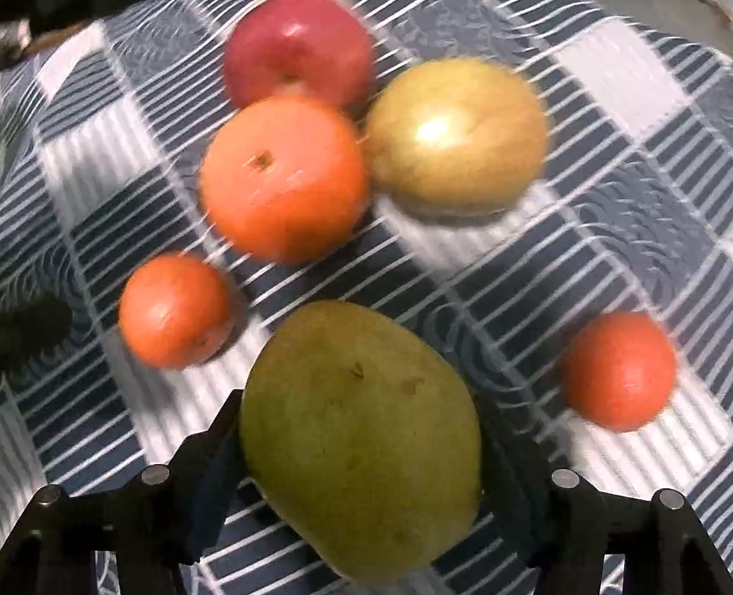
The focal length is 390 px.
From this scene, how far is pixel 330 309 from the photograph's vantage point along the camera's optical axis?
0.340ft

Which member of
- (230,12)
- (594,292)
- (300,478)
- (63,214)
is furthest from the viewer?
(230,12)

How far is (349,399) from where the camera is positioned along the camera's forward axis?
3.21 inches

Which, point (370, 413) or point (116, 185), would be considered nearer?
point (370, 413)

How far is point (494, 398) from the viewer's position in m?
0.144

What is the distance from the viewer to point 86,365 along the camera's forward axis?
0.513 feet

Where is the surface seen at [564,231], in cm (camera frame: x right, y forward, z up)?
(9.0, 16.1, 3.0)

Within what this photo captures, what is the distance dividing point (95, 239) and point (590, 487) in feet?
0.772

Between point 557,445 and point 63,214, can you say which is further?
point 63,214

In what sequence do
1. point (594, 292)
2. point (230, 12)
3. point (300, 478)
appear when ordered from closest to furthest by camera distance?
point (300, 478) → point (594, 292) → point (230, 12)

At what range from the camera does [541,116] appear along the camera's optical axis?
0.408 feet

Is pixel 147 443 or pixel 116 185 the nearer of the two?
pixel 147 443

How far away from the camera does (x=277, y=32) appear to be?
0.130m

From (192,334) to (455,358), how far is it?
0.100 metres

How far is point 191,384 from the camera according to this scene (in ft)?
0.503

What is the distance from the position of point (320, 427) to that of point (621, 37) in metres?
0.276

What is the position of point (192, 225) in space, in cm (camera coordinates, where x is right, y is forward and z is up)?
(-8.5, 17.8, 3.5)

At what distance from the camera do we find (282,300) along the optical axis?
0.539ft

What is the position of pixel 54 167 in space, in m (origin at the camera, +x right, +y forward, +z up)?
(-0.199, 0.182, 0.084)

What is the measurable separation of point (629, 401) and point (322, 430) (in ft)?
0.333

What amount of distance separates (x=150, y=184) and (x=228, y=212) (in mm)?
94

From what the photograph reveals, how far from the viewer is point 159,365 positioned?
132 millimetres

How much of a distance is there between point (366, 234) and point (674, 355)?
13.6cm
